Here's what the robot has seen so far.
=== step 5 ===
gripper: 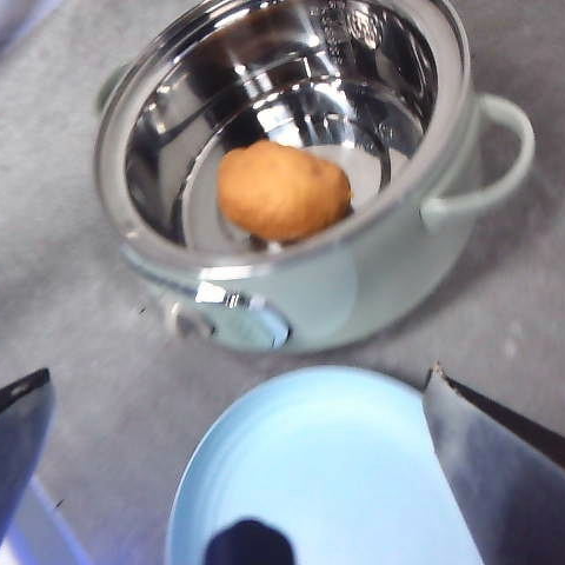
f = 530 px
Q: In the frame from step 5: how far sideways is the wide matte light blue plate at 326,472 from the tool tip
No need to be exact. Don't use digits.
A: right by two inches
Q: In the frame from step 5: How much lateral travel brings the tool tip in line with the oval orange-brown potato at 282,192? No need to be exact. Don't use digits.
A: right by one inch
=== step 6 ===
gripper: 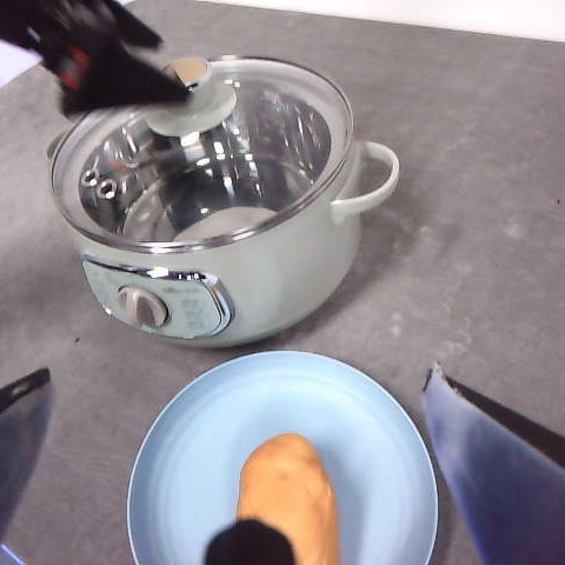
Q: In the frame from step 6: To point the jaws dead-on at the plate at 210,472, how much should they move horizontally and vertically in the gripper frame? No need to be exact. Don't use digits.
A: left by one inch and down by eight inches
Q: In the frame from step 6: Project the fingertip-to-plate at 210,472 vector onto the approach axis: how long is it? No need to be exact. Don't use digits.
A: seven inches
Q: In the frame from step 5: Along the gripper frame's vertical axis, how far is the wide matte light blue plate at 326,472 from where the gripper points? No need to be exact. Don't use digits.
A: down by seven inches
